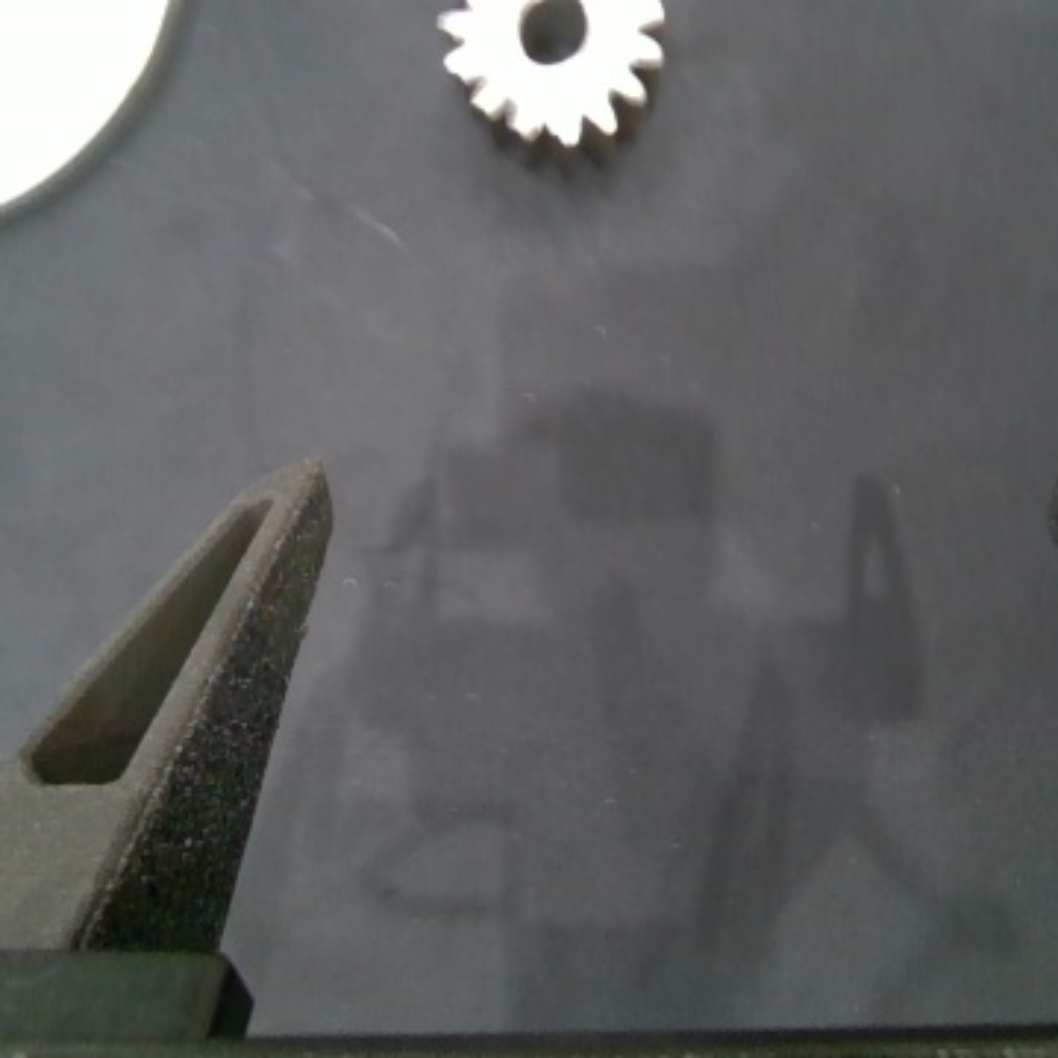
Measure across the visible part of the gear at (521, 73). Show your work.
Actual size ~ 3.8 cm
Edge pixels: (451, 73), (642, 73)
Size in pixels = 642 - 451 = 191 px
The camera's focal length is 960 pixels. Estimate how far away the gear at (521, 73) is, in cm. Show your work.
Depth = focal length * actual size / size in pixels = 960 * 3.8 / 191 = 19.1 cm
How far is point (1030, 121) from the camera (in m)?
0.210
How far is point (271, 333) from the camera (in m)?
0.214
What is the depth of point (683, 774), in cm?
22.7
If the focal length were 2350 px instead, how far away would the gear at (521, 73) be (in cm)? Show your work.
Depth = focal length * actual size / size in pixels = 2350 * 3.8 / 191 = 46.8 cm
